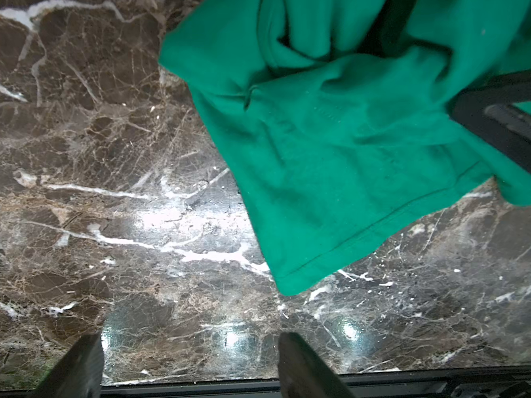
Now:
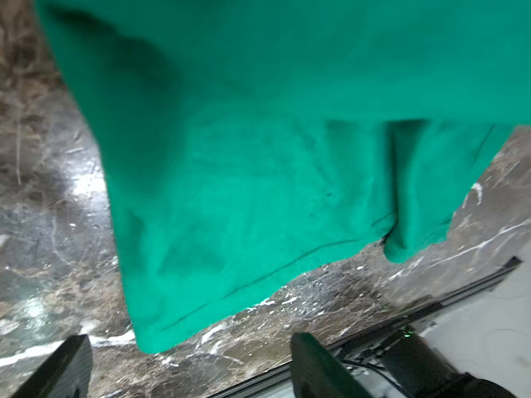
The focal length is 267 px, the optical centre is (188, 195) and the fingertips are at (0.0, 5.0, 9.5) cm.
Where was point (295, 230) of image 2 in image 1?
[376, 192]
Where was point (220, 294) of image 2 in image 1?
[328, 246]
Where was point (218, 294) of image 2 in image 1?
[326, 247]
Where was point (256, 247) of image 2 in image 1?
[346, 208]
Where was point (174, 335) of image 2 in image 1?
[301, 279]
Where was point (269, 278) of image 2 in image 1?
[367, 231]
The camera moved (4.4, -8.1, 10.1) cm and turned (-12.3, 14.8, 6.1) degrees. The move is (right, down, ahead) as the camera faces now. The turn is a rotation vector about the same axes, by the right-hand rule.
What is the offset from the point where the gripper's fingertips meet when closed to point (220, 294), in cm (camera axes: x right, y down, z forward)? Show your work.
Same point in image 1: (328, 246)
Lens distortion: small
Without the rotation = (328, 246) rotated by (12.3, -14.8, -6.1) degrees = (249, 176)
Parallax in y = 176 − 294 = -118 px
Pixels from centre = 176 − 195 = -19 px
Depth = (focal length × move down − pixels from centre × move ahead) ÷ parallax = (267 × (-8.1) − (-19) × 10.1) ÷ (-118) = (-2162.7 − (-191.9)) ÷ (-118) = -1970.8 ÷ (-118) = 16.7 cm
Right of the camera ≈ 2.0 cm
Down from the camera ≈ 5.8 cm
Offset = (right, down, depth) − fingertips = (2.0, 5.8, 16.7) − (0.0, 5.0, 9.5) = (2.0, 0.8, 7.2) cm
Between the fingers? no
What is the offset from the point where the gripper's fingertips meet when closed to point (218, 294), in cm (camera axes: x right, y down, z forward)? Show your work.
Same point in image 1: (326, 247)
Lens distortion: small
Without the rotation = (326, 247) rotated by (12.3, -14.8, -6.1) degrees = (247, 177)
Parallax in y = 177 − 294 = -117 px
Pixels from centre = 177 − 195 = -18 px
Depth = (focal length × move down − pixels from centre × move ahead) ÷ parallax = (267 × (-8.1) − (-18) × 10.1) ÷ (-117) = (-2162.7 − (-181.8)) ÷ (-117) = -1980.9 ÷ (-117) = 16.9 cm
Right of the camera ≈ 1.9 cm
Down from the camera ≈ 5.8 cm
Offset = (right, down, depth) − fingertips = (1.9, 5.8, 16.9) − (0.0, 5.0, 9.5) = (1.9, 0.8, 7.4) cm
Between the fingers? no
